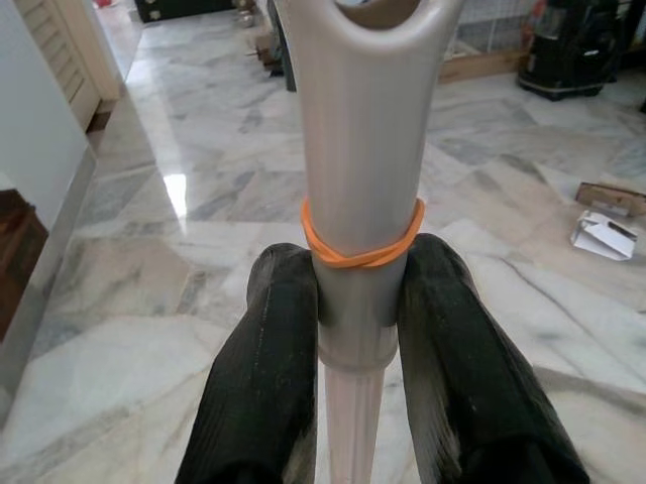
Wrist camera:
Q1. Taking depth into account, what's the distance between the surface at <81, 252> and the surface at <41, 430>?
A1. That's roughly 574mm.

Q2. what is the distance from camera to the surface at <575, 210> minus the distance to the surface at <73, 348>
A2. The surface at <575, 210> is 270mm farther back.

Q3. Find which of the surface at <563, 272> and the surface at <81, 252> lies farther from the camera.
A3. Looks like the surface at <81, 252>.

Q4. Compare the surface at <369, 177> with the surface at <152, 458>: which one is closer to the camera?
A4. That's the surface at <369, 177>.

